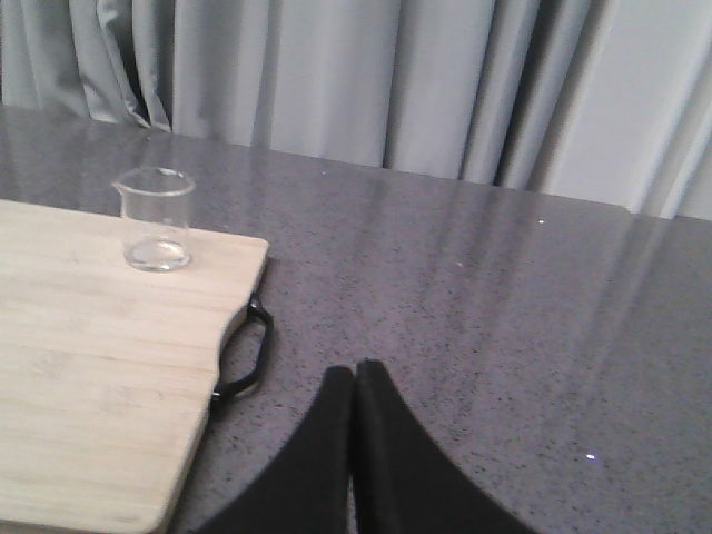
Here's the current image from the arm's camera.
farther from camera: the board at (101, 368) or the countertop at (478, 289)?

The countertop

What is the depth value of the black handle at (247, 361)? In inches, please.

13.3 inches

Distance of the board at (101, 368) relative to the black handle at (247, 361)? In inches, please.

3.3 inches

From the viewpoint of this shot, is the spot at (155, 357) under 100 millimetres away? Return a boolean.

False

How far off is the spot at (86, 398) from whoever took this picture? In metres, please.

0.266 metres

